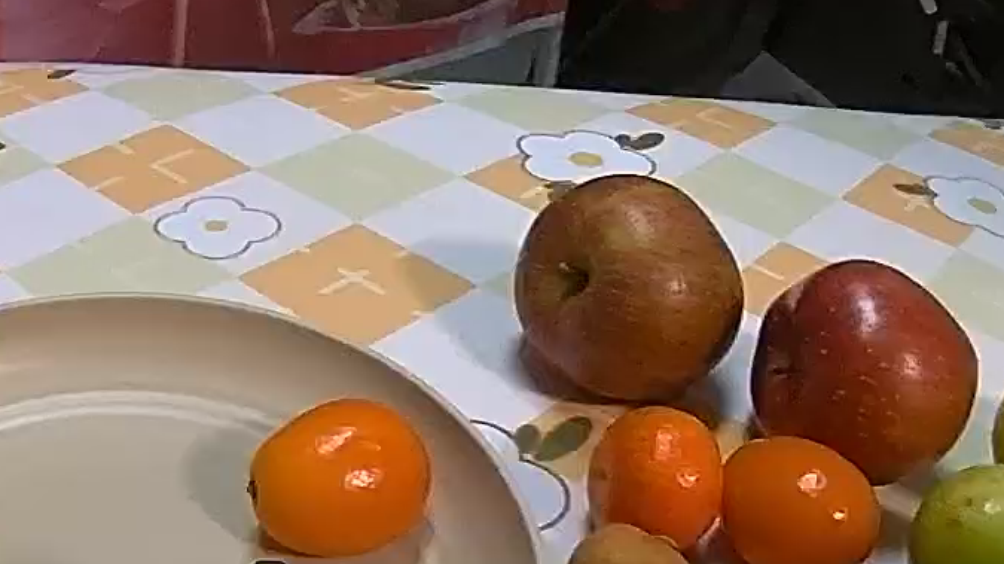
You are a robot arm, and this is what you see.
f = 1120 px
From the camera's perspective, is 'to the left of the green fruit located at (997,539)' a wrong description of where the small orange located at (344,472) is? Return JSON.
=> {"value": "no"}
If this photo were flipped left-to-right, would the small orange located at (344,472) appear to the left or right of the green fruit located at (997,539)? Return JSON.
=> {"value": "right"}
